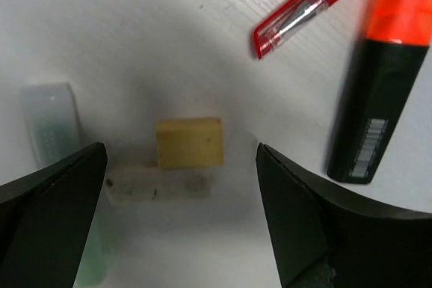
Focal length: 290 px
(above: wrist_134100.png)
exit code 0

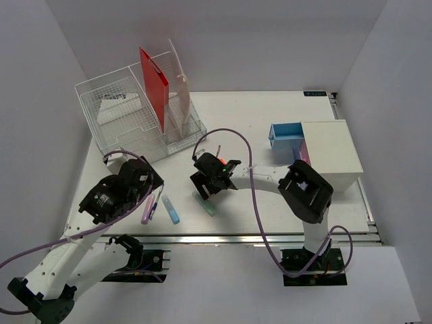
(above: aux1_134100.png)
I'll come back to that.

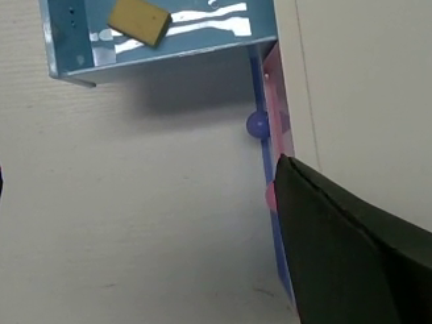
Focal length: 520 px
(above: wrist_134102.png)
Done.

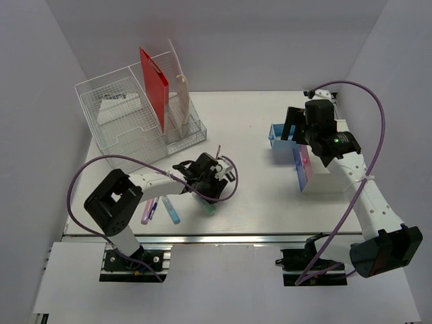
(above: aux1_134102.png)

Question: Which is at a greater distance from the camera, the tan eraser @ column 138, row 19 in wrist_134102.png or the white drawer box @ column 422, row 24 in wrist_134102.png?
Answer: tan eraser

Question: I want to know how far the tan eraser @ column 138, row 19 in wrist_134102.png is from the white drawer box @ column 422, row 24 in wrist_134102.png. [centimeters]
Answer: 14.9

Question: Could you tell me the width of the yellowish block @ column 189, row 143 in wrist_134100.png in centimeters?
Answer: 3.2

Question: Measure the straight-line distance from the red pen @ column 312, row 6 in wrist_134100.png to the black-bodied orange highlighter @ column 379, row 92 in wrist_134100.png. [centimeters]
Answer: 5.0

